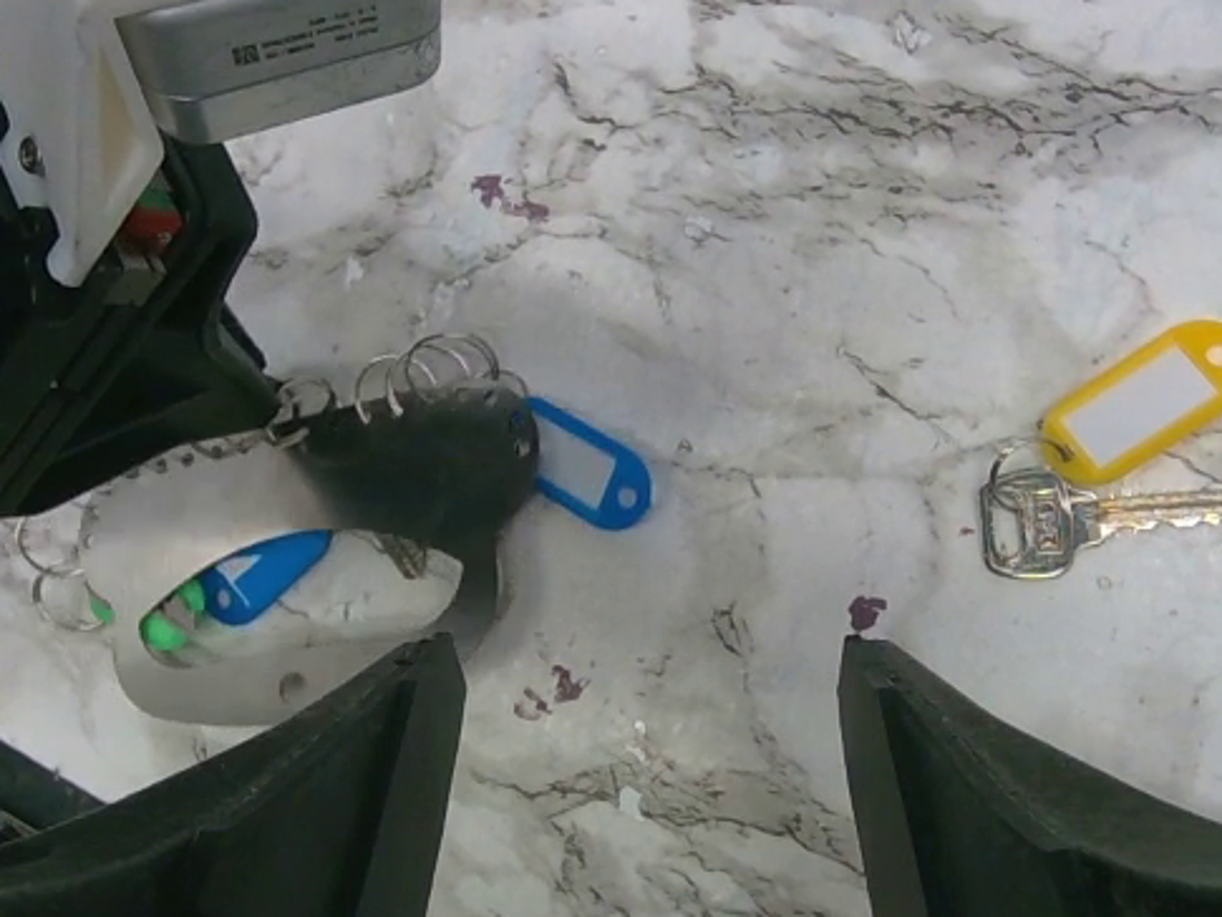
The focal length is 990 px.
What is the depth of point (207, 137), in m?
0.13
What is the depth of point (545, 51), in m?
0.27
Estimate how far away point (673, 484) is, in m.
0.25
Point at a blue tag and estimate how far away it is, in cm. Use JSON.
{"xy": [248, 580], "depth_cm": 28.0}
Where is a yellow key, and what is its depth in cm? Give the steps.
Location: (1175, 384)
Opposite edges: (1123, 360), (1175, 441)
Size in the image = √((1175 − 1123)² + (441 − 360)²) = 96 px
Real size ≈ 2.1 cm
Distance = focal length × real size ÷ size in the image = 990 × 2.1 ÷ 96 = 21.7 cm
